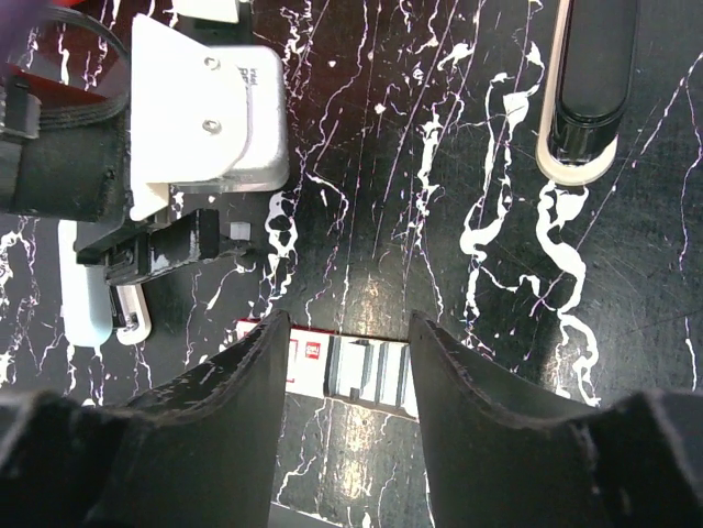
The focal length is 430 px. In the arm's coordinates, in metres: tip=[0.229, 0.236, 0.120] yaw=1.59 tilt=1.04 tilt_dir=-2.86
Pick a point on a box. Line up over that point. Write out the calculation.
Box: at (368, 374)
Where the gripper would land: (430, 322)
Gap right in the image ≈ -0.037 m
Gap up in the image ≈ -0.029 m
Image right, in the arm's axes = (cos(yaw), sin(yaw)) = (cos(1.59), sin(1.59)) = (-0.019, 1.000)
Image up, in the arm's axes = (-sin(yaw), cos(yaw)) = (-1.000, -0.019)
Move = gap right × image right + gap up × image up = -0.037 × (-0.019, 1.000) + (-0.029) × (-1.000, -0.019) = (0.030, -0.036) m
Goal = tip + move = (0.229, 0.236) + (0.030, -0.036) = (0.259, 0.200) m
Distance to move = √(0.030² + (-0.036)²) = 0.047 m
Lined up already (within 0.02 m)? 0.047 ≥ 0.02, so no
